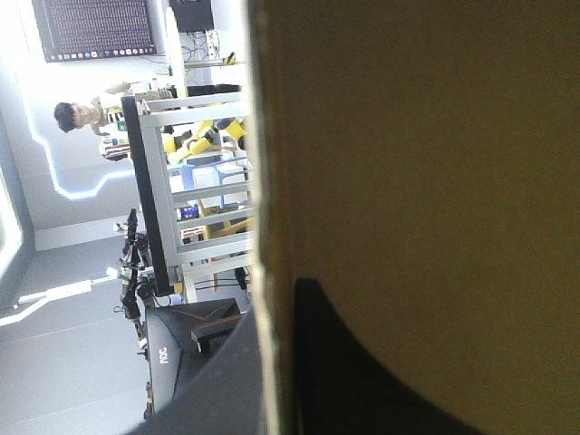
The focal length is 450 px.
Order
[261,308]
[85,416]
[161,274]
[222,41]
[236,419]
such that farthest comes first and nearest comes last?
[222,41]
[85,416]
[161,274]
[261,308]
[236,419]

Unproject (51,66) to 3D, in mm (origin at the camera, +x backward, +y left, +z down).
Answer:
(-4185, 2173, -1190)

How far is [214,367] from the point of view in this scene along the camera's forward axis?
7.7 cm

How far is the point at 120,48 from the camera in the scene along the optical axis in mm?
4332

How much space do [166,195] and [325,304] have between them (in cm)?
130.3

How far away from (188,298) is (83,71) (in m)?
3.347

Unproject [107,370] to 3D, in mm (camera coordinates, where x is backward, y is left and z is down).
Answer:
(-3086, 1221, 1196)

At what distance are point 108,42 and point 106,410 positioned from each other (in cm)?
320.5

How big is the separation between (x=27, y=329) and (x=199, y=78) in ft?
8.086

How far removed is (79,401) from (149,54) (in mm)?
3121

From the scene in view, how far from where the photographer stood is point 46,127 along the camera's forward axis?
431.7 centimetres

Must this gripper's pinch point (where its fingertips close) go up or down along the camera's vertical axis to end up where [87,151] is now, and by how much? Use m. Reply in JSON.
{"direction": "up", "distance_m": 0.466}

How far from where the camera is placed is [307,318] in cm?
9.4

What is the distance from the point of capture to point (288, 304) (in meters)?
0.103

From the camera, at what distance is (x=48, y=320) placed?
3534 millimetres

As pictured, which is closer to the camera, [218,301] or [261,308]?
[261,308]

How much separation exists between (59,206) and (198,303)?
347.9cm

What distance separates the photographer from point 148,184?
1323 mm

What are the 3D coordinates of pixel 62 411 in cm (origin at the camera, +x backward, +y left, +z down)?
(-281.0, 138.6, 134.8)

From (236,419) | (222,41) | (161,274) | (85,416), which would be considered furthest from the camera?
(222,41)

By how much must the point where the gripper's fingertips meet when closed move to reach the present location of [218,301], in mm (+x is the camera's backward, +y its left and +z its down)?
(-1627, 265, 383)

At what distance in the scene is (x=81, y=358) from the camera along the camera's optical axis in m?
3.181

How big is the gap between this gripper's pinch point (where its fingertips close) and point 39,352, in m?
3.752

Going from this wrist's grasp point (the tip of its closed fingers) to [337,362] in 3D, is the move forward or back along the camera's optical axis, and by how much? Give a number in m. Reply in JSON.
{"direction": "back", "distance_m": 0.042}

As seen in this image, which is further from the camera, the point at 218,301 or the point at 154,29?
the point at 154,29

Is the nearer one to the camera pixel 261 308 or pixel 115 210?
pixel 261 308

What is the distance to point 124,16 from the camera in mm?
4277
